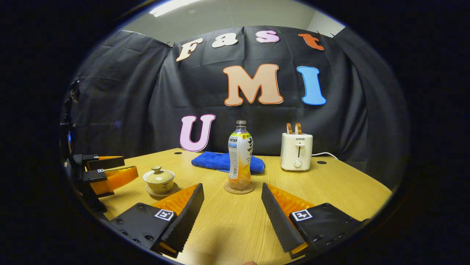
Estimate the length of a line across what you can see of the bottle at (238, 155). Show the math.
True size ≈ 5.0 cm
Opposite edges: (229, 155), (251, 155)
Size in pixels = 251 − 229 = 22 px
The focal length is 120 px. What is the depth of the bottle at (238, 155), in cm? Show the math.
Distance = focal length × true size / size in pixels = 120 × 5.0 / 22 = 27.3 cm
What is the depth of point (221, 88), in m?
0.695
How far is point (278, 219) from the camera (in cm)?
6.9
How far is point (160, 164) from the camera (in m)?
0.448
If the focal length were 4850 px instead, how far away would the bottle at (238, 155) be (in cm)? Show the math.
Distance = focal length × true size / size in pixels = 4850 × 5.0 / 22 = 1102.3 cm
